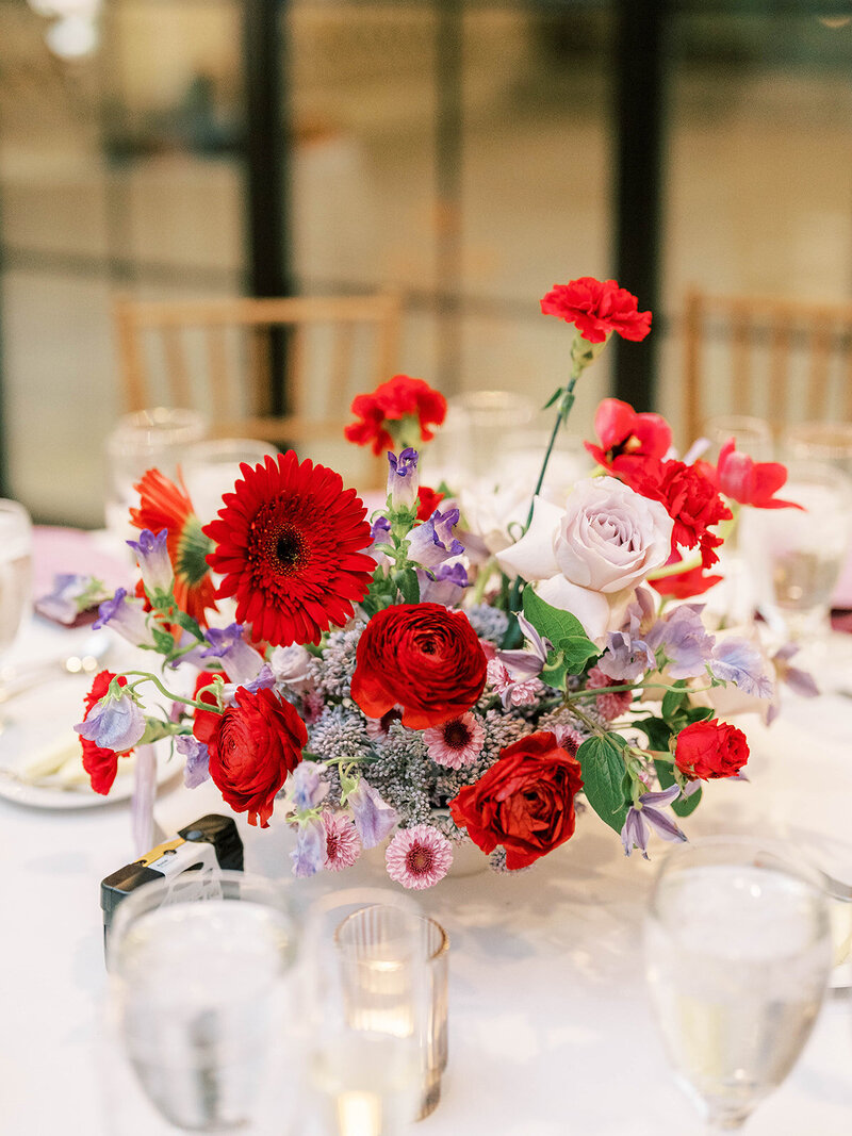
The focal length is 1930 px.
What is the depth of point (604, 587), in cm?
98.0
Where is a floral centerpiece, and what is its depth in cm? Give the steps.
Location: (444, 642)
Endpoints: (92, 693), (780, 506)
Span in the image = √((780 − 92)² + (693 − 506)²) = 713 px
Actual span ≈ 36.5 cm
Distance from the camera = focal length × actual span ÷ span in the image = 1930 × 36.5 ÷ 713 = 98.8 cm
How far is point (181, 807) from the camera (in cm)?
117.9
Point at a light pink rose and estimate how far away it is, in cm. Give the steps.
Location: (593, 549)
Endpoints: (534, 583), (664, 509)
Span in the image = √((664 − 534)² + (583 − 509)²) = 150 px
Actual span ≈ 7.5 cm
Distance from the camera = focal length × actual span ÷ span in the image = 1930 × 7.5 ÷ 150 = 96.5 cm
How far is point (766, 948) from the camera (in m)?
0.78
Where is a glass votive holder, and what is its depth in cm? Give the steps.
Location: (389, 990)
Endpoints: (373, 906), (439, 1100)
Span in the image = √((439 − 373)² + (1100 − 906)²) = 205 px
Actual span ≈ 9.4 cm
Distance from the camera = focal length × actual span ÷ span in the image = 1930 × 9.4 ÷ 205 = 88.5 cm
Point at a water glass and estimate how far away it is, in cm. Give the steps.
Location: (736, 970)
Endpoints: (727, 1130), (741, 841)
Span in the image = √((741 − 727)² + (1130 − 841)²) = 289 px
Actual span ≈ 11.9 cm
Distance from the camera = focal length × actual span ÷ span in the image = 1930 × 11.9 ÷ 289 = 79.5 cm
